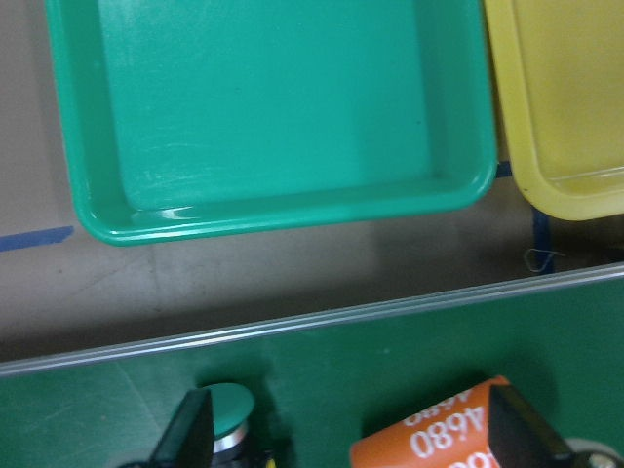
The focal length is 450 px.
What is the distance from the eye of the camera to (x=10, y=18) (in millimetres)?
292

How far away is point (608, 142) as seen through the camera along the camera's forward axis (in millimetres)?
280

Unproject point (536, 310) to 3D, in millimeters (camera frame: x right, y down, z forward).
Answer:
(109, 37, 222)

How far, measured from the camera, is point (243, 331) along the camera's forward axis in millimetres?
233

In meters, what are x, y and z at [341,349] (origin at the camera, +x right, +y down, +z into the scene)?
(0.014, 0.058, 0.227)

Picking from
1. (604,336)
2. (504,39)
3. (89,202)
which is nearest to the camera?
(604,336)

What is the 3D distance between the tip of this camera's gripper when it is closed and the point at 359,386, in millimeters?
71

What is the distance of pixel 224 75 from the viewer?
0.286 m

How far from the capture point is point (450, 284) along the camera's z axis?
0.955ft

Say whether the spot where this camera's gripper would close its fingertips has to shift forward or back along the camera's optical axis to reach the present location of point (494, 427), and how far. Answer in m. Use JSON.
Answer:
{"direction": "back", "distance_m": 0.019}

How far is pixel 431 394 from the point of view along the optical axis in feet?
0.742

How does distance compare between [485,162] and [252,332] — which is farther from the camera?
[485,162]

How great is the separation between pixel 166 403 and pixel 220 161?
0.146 m

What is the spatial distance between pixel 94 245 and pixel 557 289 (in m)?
0.276

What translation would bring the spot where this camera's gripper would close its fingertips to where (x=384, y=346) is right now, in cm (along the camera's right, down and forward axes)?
(2.3, -0.1, 6.6)

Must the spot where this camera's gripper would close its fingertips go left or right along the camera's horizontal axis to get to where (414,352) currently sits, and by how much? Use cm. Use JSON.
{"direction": "right", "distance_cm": 3.8}

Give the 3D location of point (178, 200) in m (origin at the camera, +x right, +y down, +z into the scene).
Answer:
(-0.087, -0.022, 0.292)

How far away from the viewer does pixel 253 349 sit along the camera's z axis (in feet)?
0.751

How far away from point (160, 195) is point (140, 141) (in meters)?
0.036

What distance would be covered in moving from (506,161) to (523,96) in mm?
41

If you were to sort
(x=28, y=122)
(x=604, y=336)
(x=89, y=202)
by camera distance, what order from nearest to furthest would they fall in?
(x=604, y=336), (x=89, y=202), (x=28, y=122)

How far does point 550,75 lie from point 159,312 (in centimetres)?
29.0

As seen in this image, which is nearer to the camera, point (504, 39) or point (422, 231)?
point (504, 39)

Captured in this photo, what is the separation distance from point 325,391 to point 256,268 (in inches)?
3.85

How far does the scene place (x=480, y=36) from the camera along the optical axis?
25.5cm

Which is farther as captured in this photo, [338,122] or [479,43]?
[338,122]

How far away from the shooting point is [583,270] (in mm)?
233
